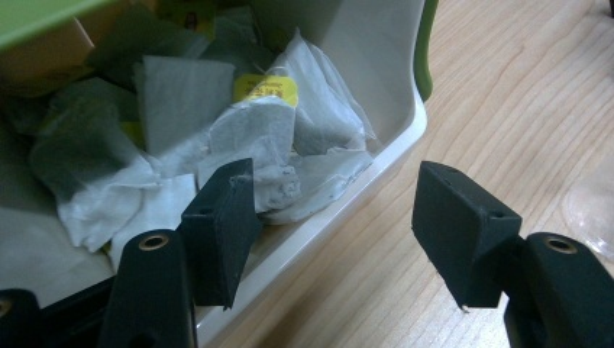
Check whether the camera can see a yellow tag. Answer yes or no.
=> Yes
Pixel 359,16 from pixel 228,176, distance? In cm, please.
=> 8.3 centimetres
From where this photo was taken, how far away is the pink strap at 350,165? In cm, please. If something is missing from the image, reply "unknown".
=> unknown
